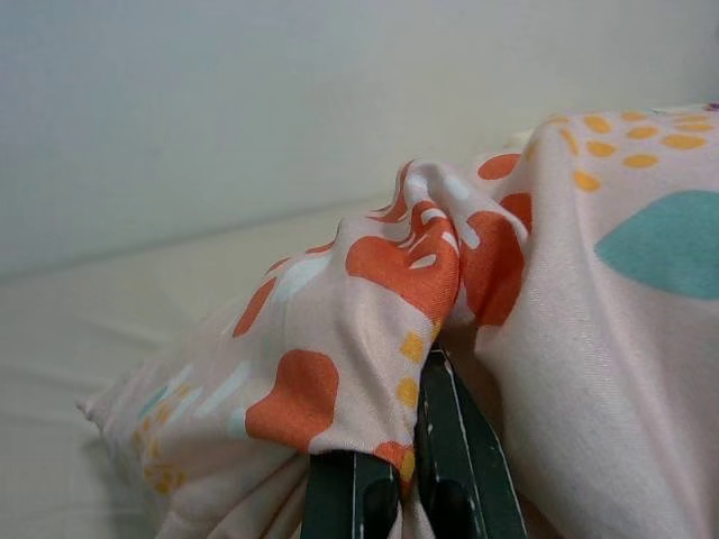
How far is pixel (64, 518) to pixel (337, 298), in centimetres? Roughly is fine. Estimated: 46 cm.
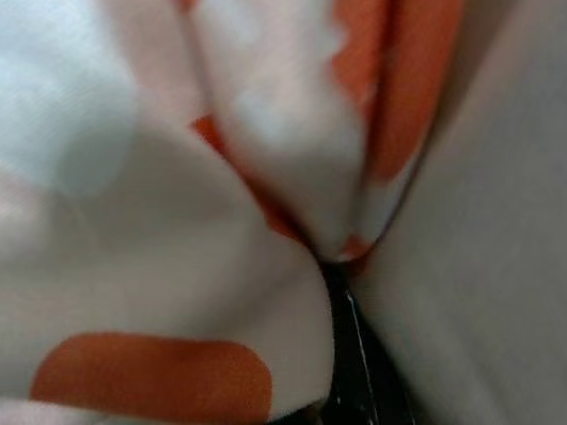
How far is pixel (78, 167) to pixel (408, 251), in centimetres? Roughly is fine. Estimated: 5 cm.
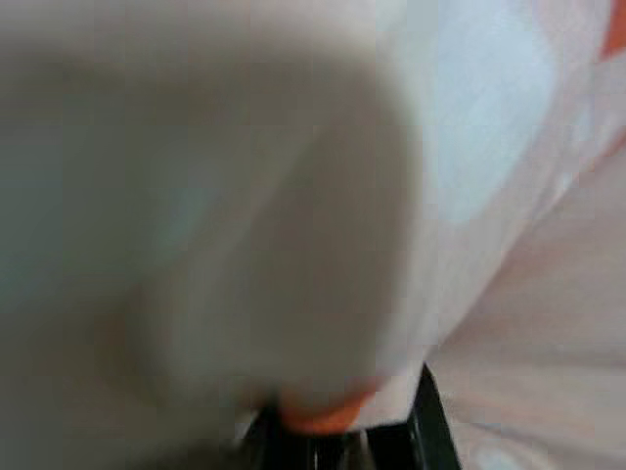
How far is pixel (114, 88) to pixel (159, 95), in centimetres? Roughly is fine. Estimated: 1 cm.
